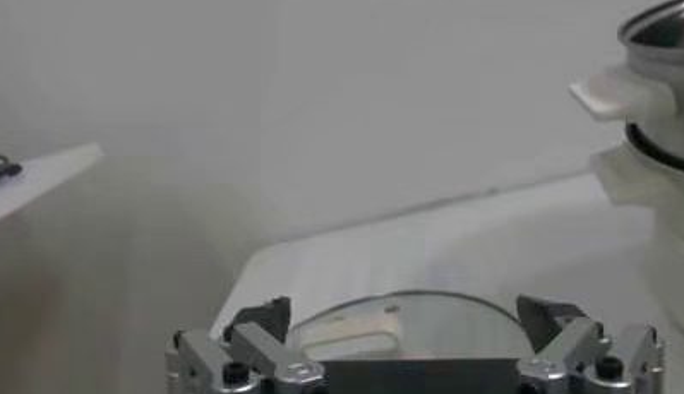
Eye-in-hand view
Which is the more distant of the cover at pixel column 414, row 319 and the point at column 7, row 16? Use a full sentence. Measured from the camera, the farther of the cover at pixel column 414, row 319 and the point at column 7, row 16 is the point at column 7, row 16.
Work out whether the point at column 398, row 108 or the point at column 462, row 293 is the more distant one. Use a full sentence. Comparing how far the point at column 398, row 108 and the point at column 462, row 293 are from the camera, the farther is the point at column 398, row 108.
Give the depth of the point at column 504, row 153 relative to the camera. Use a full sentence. The point at column 504, row 153 is at a depth of 0.714 m.
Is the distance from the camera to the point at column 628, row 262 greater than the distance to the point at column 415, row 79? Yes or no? no
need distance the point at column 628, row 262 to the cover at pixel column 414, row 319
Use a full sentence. The vector from the point at column 628, row 262 to the cover at pixel column 414, row 319 has a length of 0.203 m.
